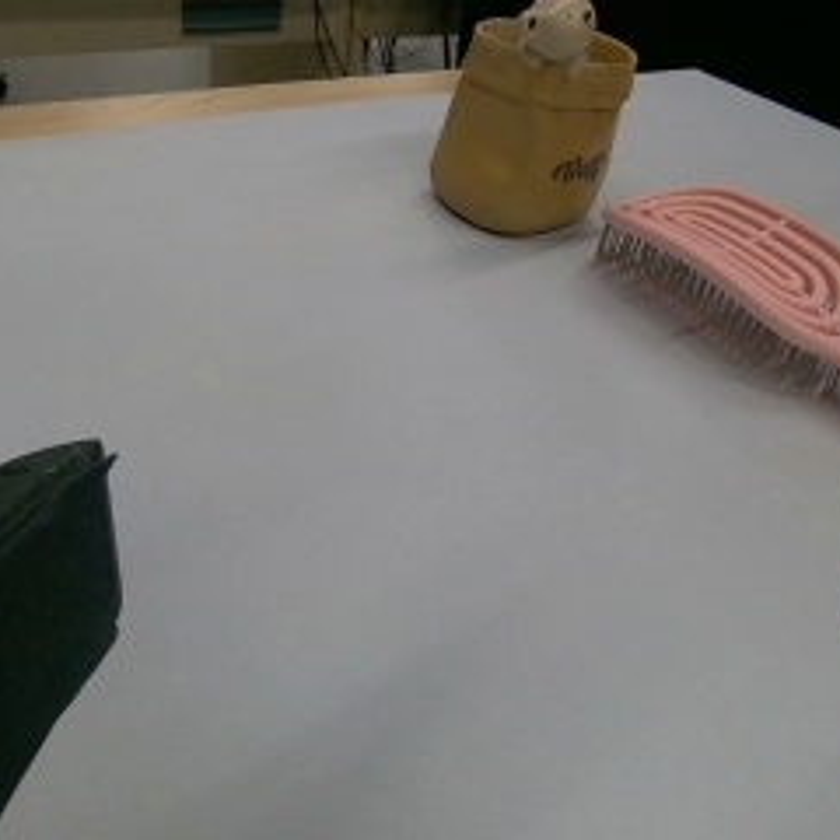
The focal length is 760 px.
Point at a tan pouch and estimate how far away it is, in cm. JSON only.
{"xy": [519, 166], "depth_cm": 33.0}
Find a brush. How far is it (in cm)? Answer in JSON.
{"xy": [743, 271], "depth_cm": 28.7}
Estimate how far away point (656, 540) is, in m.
0.22
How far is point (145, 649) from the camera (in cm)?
16.8
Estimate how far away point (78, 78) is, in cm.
200.1
